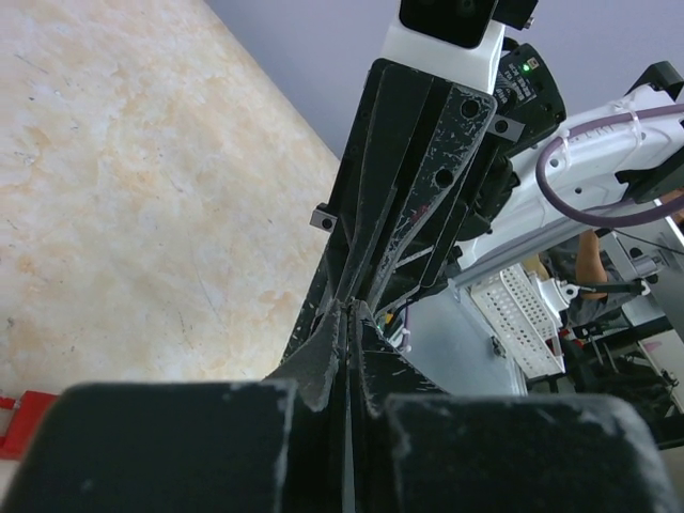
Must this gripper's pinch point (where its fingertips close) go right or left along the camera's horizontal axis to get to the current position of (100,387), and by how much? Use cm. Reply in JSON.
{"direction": "left", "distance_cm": 2.1}

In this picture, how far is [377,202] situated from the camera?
175 mm

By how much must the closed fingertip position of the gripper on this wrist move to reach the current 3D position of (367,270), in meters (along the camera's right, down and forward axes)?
(0.007, -0.014, 0.020)

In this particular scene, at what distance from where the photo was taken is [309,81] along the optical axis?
71.7 centimetres

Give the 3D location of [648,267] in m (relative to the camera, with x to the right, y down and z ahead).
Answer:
(0.633, 0.022, 0.869)

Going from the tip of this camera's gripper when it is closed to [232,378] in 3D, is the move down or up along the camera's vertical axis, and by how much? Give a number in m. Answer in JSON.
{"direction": "down", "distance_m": 0.085}

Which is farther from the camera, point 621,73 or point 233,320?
point 621,73

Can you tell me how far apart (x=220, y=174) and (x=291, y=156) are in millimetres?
170

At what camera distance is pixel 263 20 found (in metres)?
0.674

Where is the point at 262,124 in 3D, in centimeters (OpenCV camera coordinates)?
(-12.1, -18.9, 59.4)

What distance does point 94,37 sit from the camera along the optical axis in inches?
16.33

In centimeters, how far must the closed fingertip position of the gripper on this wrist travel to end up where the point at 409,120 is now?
8.8

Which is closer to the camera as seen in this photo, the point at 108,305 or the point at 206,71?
the point at 108,305

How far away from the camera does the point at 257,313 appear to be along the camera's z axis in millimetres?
415

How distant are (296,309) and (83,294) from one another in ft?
0.722

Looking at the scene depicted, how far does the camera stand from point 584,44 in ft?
2.046

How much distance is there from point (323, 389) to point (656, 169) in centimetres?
46.4

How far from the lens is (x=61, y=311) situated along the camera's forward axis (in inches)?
10.85

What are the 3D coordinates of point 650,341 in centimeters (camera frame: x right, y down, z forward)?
(290.8, 81.0, 396.4)

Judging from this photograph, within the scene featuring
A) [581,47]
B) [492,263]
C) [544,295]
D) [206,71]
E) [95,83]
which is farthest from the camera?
[544,295]

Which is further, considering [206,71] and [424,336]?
[424,336]

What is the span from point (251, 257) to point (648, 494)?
438mm

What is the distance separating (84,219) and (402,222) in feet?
0.877

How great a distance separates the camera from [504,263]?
32.57 inches

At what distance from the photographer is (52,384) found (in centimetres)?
25.3

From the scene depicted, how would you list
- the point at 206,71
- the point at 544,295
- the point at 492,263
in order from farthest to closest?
1. the point at 544,295
2. the point at 492,263
3. the point at 206,71

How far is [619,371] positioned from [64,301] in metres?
4.550
